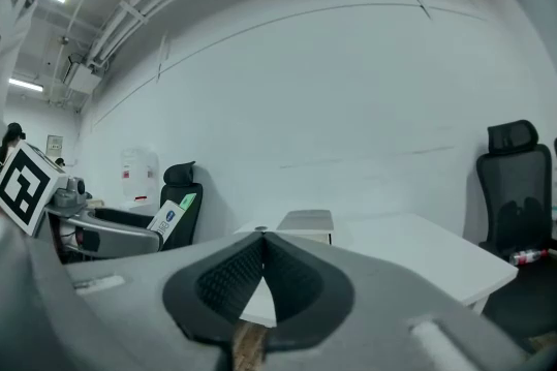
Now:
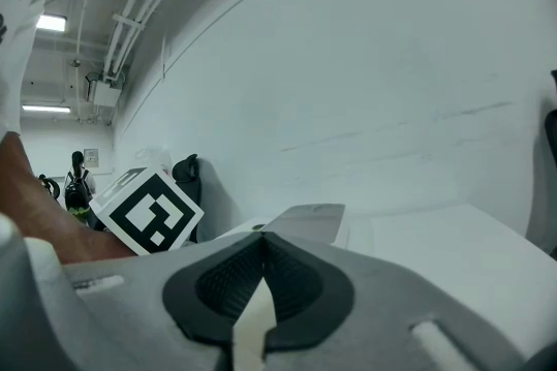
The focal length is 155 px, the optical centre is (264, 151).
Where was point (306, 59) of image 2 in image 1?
[307, 98]
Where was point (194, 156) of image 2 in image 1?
[193, 163]
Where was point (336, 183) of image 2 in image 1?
[321, 195]
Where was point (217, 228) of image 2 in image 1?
[212, 231]
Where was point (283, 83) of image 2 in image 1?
[286, 113]
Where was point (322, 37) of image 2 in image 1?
[322, 84]
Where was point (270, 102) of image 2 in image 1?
[273, 127]
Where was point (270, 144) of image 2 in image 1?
[270, 161]
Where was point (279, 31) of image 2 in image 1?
[288, 68]
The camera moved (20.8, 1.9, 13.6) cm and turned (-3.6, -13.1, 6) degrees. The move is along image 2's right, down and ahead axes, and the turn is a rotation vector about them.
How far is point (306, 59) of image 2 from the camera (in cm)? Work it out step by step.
Match in image 1: (307, 98)
Lens distortion: too large to triangulate
Depth by eye ~ 61.0 cm
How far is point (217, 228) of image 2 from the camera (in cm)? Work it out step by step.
Match in image 1: (212, 231)
Lens distortion: too large to triangulate
Depth by eye ~ 93.6 cm
